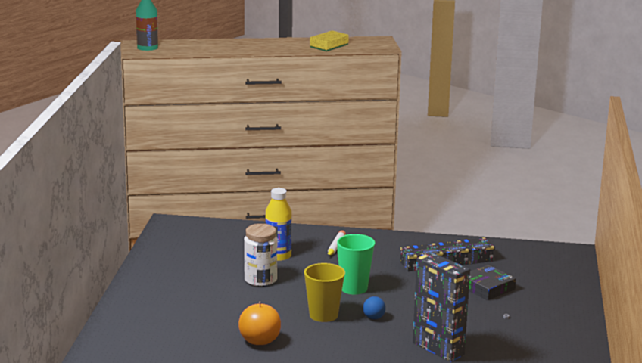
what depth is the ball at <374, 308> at 2.54 meters
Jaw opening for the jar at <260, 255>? 0.06 meters
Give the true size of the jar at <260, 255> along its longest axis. 0.12 meters
